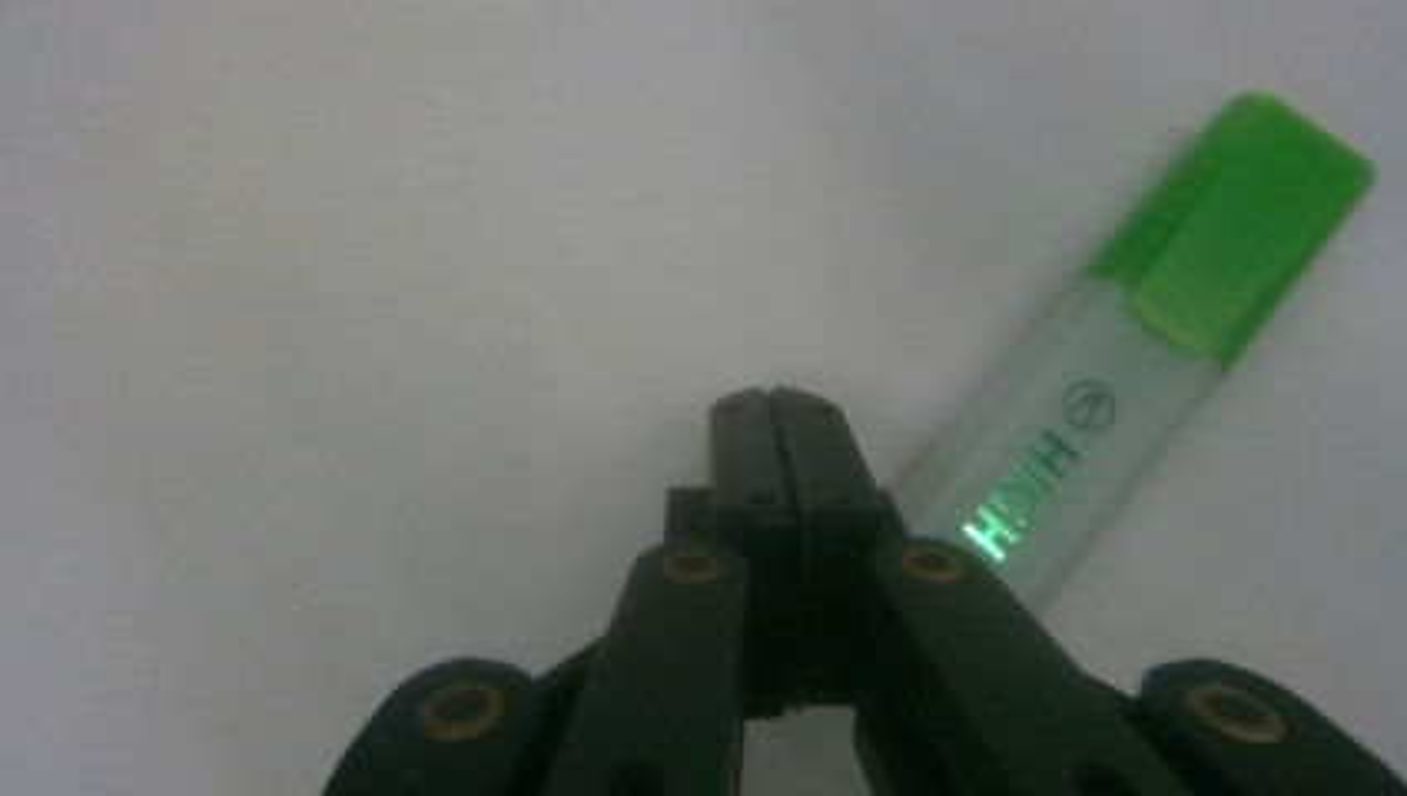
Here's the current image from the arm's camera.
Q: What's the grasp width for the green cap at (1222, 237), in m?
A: 0.024m
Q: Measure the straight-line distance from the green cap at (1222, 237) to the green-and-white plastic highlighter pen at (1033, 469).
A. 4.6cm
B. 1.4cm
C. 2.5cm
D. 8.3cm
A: A
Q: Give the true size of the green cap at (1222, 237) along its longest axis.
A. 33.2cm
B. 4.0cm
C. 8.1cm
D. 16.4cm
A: B
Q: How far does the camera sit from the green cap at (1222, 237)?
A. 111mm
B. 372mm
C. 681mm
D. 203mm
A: A
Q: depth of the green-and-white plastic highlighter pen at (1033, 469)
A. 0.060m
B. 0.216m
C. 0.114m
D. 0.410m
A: C
